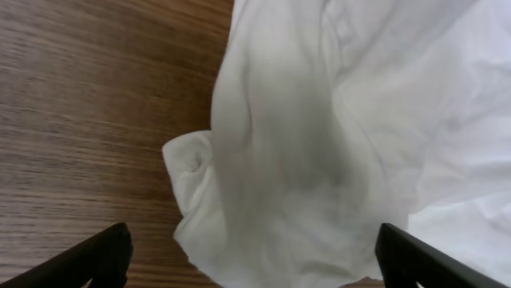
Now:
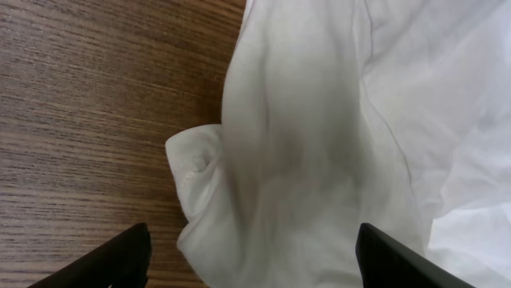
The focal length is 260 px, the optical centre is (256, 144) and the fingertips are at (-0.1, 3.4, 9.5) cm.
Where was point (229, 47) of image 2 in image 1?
[217, 64]
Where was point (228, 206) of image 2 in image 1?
[217, 203]
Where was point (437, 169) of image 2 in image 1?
[410, 167]
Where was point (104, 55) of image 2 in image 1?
[107, 72]
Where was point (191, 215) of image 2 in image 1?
[185, 211]
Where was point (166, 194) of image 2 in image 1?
[163, 194]
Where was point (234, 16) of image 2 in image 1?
[220, 36]
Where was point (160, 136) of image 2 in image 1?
[157, 142]
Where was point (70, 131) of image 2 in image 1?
[79, 139]
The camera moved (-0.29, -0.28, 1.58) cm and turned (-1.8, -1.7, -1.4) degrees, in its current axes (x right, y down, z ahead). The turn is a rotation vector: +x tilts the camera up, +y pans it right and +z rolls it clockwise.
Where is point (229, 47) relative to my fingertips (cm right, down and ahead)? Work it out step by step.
Match in image 1: (217, 64)
Lens distortion: small
With the camera's turn undone = (217, 64) rotated by (1.8, 1.7, 1.4) degrees = (227, 54)
Shift in y = 54 - 47 = 7 px, too small to triangulate
Depth by eye ~ 11.0 cm
Right of the camera = (x - centre x) * depth / focal length = (229 - 256) * 11.0 / 260 = -1.1 cm
Down from the camera = (y - centre y) * depth / focal length = (47 - 144) * 11.0 / 260 = -4.1 cm
From the fingertips = (right, down, depth) - fingertips = (-1.1, -4.1, 11.0) - (-0.1, 3.4, 9.5) = (-1.0, -7.5, 1.5) cm
Between the fingers? no
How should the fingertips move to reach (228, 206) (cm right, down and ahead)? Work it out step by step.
Match in image 1: (217, 203)
Lens distortion: small
With the camera's turn undone = (217, 203) rotated by (1.8, 1.7, 1.4) degrees = (224, 193)
Shift in y = 193 - 206 = -13 px
Pixels from centre = 193 - 144 = 49 px
Depth = (focal length * move down - pixels from centre * move ahead) / shift = (260 * (-0.28) - 49 * 1.58) / (-13) = (-72.8 - 77.42) / (-13) = -150.22 / (-13) = 11.6 cm
Right of the camera = (x - centre x) * depth / focal length = (228 - 256) * 11.6 / 260 = -1.2 cm
Down from the camera = (y - centre y) * depth / focal length = (206 - 144) * 11.6 / 260 = 2.8 cm
From the fingertips = (right, down, depth) - fingertips = (-1.2, 2.8, 11.6) - (-0.1, 3.4, 9.5) = (-1.1, -0.6, 2.1) cm
Between the fingers? no
